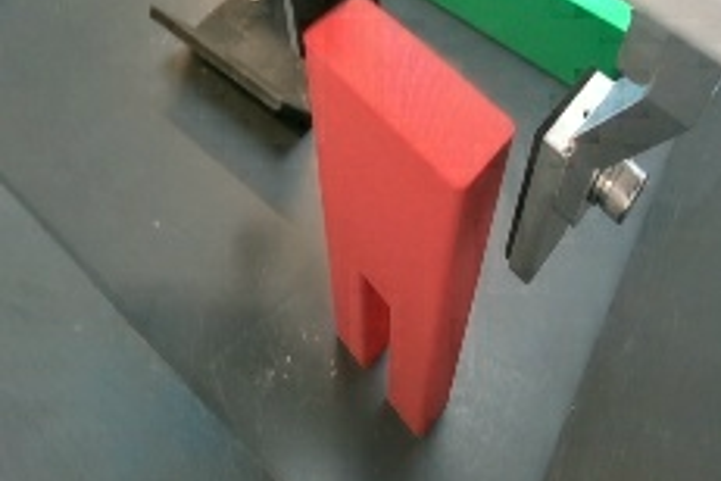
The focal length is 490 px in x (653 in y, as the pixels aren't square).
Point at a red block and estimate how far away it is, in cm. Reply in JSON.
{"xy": [413, 157], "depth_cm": 12.9}
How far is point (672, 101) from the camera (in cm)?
8.7
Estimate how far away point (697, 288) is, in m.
0.235
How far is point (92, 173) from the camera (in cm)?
31.5
